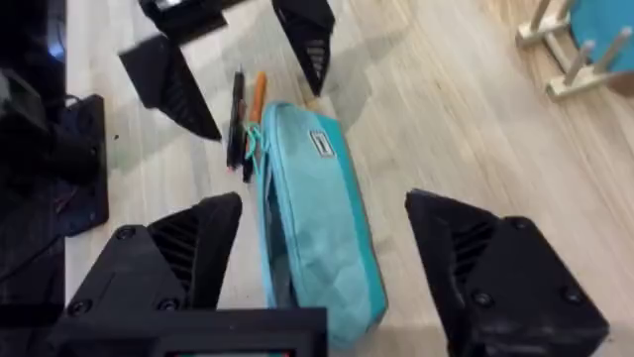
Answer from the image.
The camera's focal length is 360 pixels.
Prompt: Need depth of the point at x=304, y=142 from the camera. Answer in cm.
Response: 34.1cm

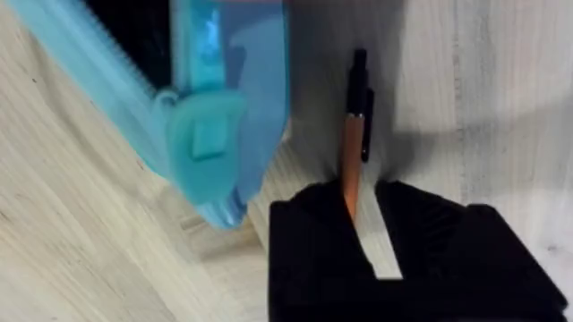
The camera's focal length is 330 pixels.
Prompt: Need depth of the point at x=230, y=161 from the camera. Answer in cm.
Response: 12.6cm

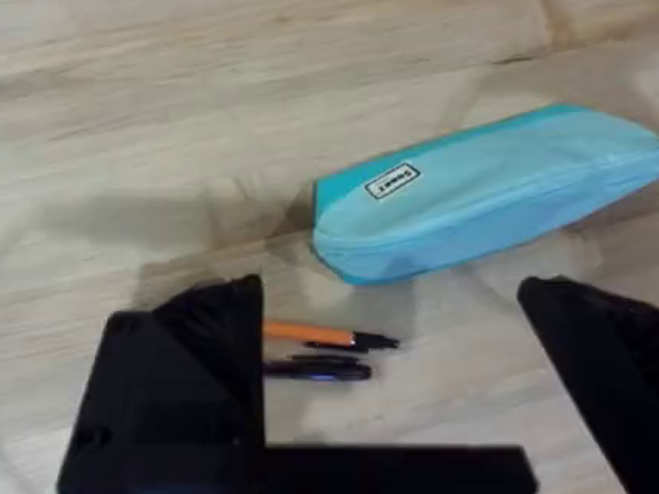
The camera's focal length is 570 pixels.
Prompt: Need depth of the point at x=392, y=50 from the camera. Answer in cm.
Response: 41.2cm

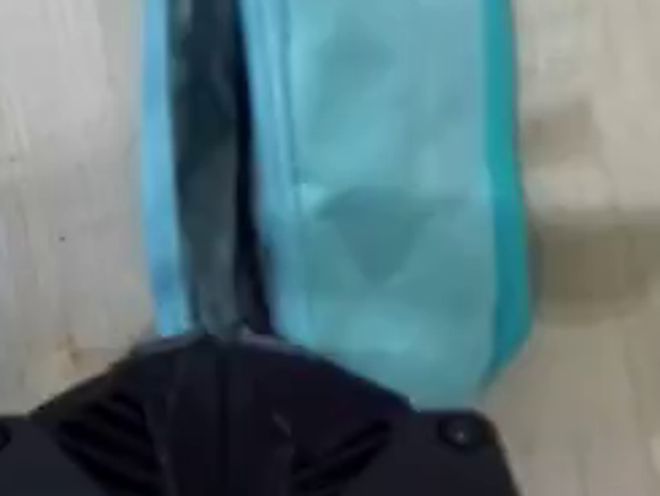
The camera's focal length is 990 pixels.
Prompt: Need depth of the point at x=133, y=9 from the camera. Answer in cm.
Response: 29.9cm

